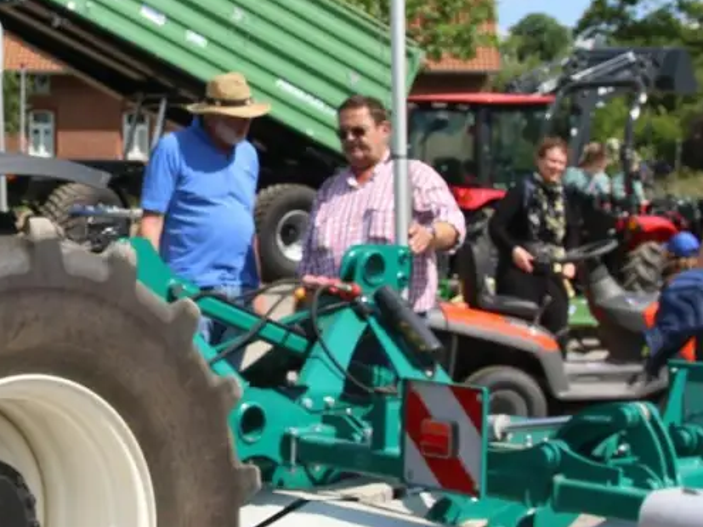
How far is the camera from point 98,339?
347 cm

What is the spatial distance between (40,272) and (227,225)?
3092 millimetres

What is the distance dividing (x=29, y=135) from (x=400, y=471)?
2349cm

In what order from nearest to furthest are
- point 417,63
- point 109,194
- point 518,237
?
point 109,194, point 518,237, point 417,63

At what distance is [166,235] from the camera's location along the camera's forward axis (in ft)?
21.2

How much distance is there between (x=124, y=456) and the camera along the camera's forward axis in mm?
3622

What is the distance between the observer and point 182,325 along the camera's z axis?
367 cm

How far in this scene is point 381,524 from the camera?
492 centimetres

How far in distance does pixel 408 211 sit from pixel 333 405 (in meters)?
2.91

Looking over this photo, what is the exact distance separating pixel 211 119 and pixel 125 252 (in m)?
2.86

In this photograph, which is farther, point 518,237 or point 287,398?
point 518,237

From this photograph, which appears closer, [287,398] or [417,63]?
[287,398]

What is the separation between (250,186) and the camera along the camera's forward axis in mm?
6557

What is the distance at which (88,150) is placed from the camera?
1362 inches

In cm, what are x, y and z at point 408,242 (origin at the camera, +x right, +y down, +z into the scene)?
(20, -8, 655)

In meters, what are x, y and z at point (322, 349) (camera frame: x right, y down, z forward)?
(-0.09, 0.25, 5.31)

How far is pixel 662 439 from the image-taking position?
458 centimetres

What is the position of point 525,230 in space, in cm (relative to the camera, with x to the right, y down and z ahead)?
(104, -21, 1114)

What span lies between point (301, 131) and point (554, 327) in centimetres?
559

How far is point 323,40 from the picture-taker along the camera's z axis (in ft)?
53.5

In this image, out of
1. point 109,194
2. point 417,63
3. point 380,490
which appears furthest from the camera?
point 417,63

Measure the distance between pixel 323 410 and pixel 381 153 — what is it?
1.50 metres
